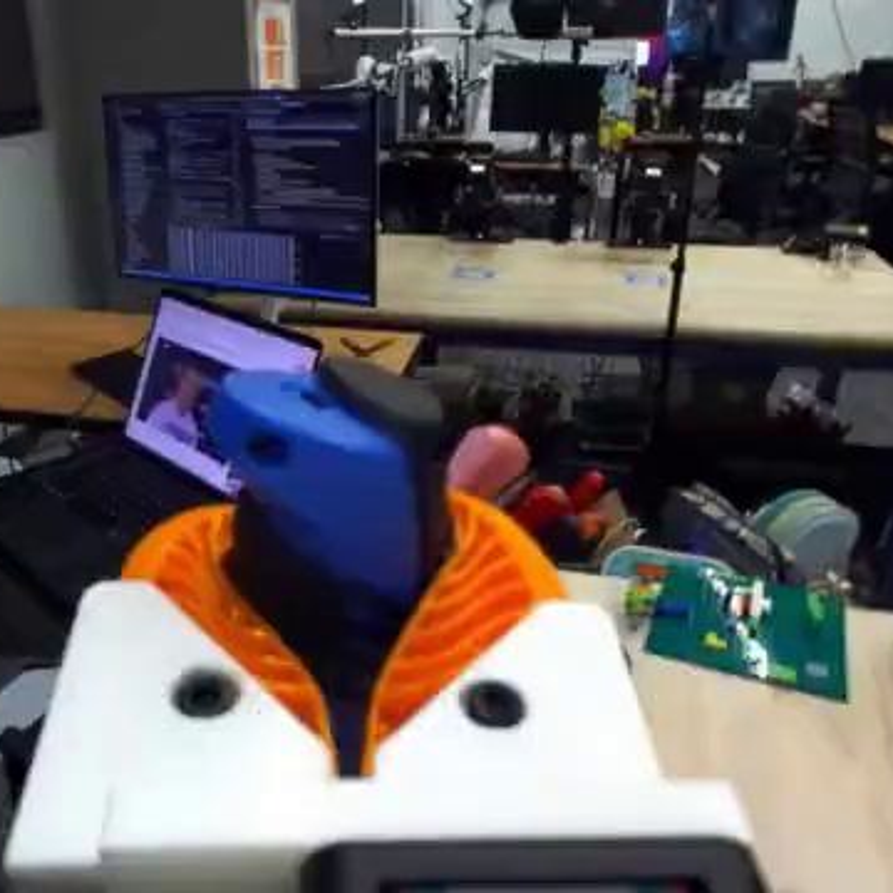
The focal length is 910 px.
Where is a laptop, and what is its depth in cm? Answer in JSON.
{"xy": [58, 519], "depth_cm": 101.9}
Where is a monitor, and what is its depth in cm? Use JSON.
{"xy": [239, 164], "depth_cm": 161.2}
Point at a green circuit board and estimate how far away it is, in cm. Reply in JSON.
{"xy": [780, 646], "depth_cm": 79.0}
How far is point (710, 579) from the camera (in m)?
0.887
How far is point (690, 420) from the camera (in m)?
2.333
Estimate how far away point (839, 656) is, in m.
0.778
